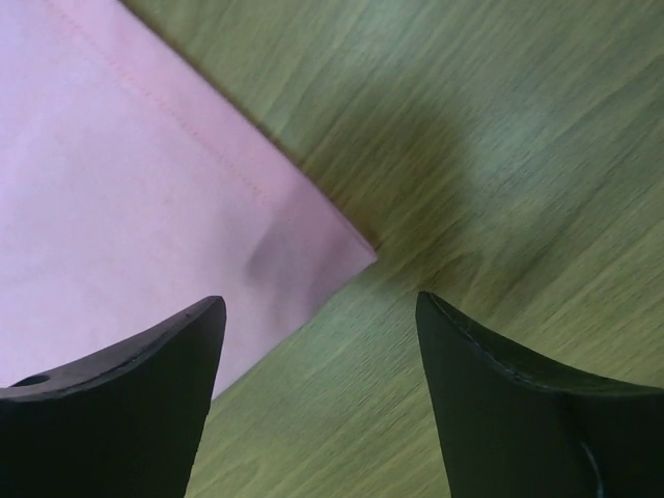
Depth-wise, along the approach, the cloth at (x=148, y=202) lies in front of the fingers by 0.037 metres.
Lining my fingers up with the cloth at (x=148, y=202) takes a sideways move of 0.067 metres to the left.
